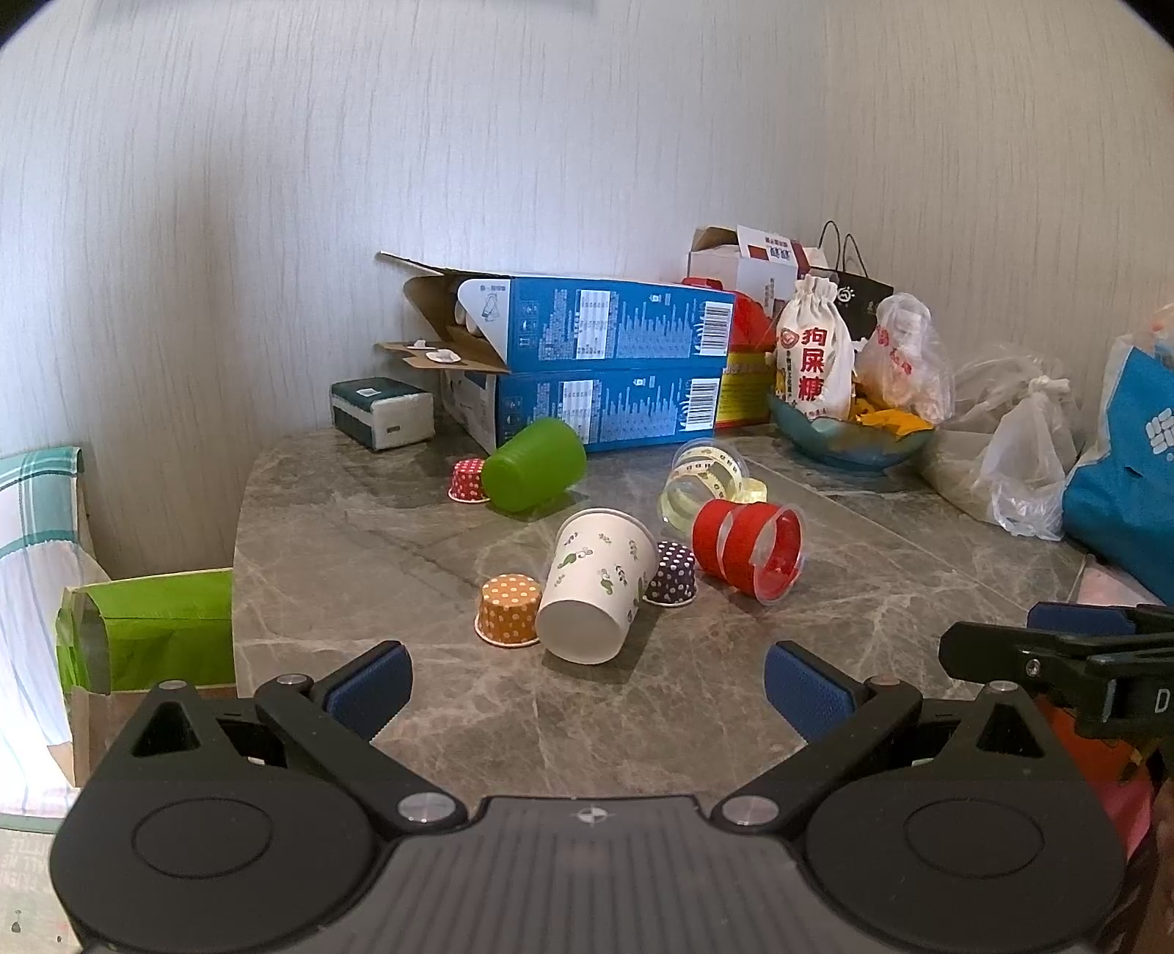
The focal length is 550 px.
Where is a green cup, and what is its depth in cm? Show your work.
Location: (540, 461)
Opposite edges: (489, 498), (577, 435)
Apparent size = √((577 − 489)² + (498 − 435)²) = 108 px
Real size ≈ 10.2 cm
Depth = focal length × real size ÷ apparent size = 550 × 10.2 ÷ 108 = 51.9 cm
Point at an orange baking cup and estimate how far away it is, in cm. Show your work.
Location: (511, 597)
Opposite edges: (504, 646), (510, 574)
Apparent size = √((510 − 504)² + (646 − 574)²) = 72 px
Real size ≈ 4.8 cm
Depth = focal length × real size ÷ apparent size = 550 × 4.8 ÷ 72 = 36.7 cm
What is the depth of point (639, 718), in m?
0.290
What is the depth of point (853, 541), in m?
0.497
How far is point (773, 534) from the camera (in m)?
0.373
